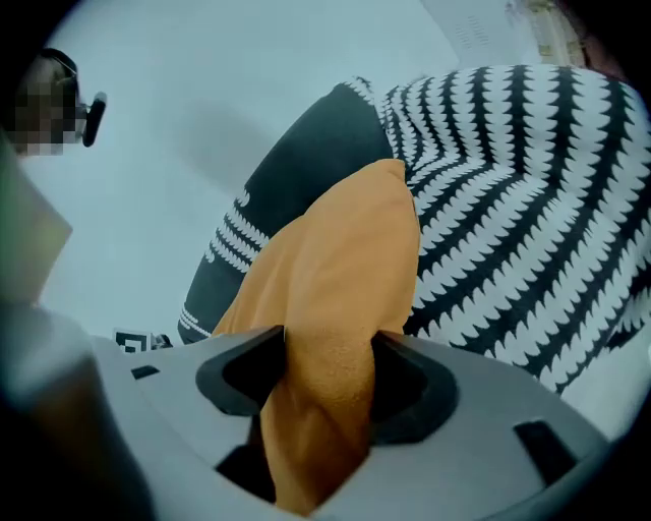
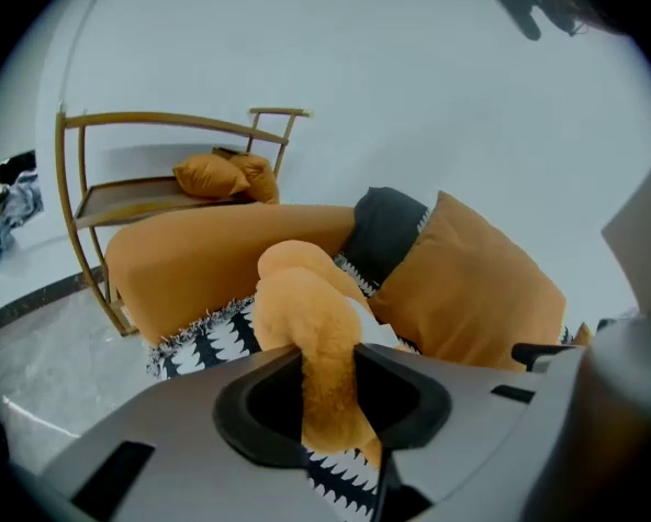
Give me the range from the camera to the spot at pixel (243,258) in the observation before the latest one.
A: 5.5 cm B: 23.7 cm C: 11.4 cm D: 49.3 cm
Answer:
D
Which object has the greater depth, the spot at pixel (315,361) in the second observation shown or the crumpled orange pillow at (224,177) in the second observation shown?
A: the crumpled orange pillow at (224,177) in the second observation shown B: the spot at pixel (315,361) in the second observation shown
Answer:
A
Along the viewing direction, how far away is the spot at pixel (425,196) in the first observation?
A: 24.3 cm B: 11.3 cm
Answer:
A
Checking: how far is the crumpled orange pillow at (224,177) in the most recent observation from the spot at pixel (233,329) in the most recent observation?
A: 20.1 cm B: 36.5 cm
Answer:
B
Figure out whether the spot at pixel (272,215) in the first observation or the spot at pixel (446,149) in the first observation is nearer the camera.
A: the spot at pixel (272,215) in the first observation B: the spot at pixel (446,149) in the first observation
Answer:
B
